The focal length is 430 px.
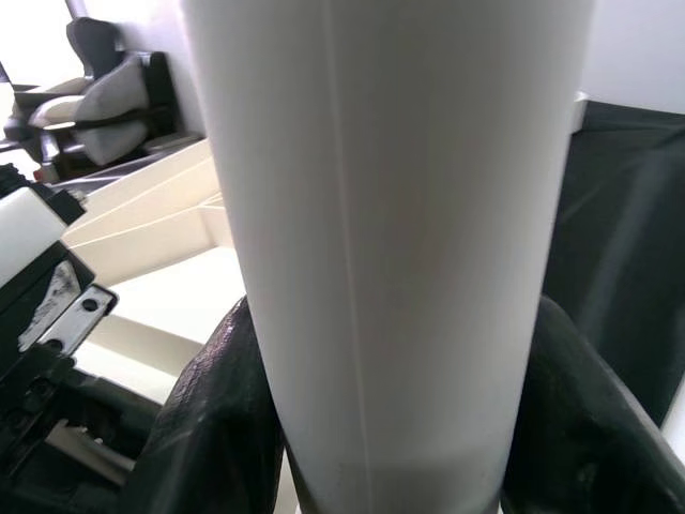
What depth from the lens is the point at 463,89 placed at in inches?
1.64

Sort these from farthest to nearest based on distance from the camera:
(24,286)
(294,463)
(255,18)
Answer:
(24,286) > (294,463) > (255,18)

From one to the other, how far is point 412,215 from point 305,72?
18mm

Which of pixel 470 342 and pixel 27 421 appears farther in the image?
pixel 27 421

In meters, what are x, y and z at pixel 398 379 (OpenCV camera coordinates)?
(0.007, 0.015, 0.051)

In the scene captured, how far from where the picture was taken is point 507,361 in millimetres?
54

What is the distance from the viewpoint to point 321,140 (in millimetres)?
45

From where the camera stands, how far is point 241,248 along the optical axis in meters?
0.06

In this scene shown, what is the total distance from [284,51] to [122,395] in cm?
14.1

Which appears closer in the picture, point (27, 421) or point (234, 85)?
point (234, 85)

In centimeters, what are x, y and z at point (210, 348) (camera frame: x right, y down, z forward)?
(-1.9, 1.4, 6.4)

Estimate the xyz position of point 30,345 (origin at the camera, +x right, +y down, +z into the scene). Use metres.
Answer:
(-0.087, 0.025, 0.121)

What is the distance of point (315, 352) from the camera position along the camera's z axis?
0.05 metres

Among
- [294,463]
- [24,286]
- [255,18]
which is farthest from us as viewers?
[24,286]

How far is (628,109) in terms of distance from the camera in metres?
0.42

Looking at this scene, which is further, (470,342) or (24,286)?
(24,286)

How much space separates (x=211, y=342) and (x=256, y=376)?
10 millimetres

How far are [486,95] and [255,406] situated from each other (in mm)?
47

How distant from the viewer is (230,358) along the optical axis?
6.1 cm

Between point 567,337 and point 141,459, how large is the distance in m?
0.06

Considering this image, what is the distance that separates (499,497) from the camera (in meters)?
0.07

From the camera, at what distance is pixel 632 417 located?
0.177 feet
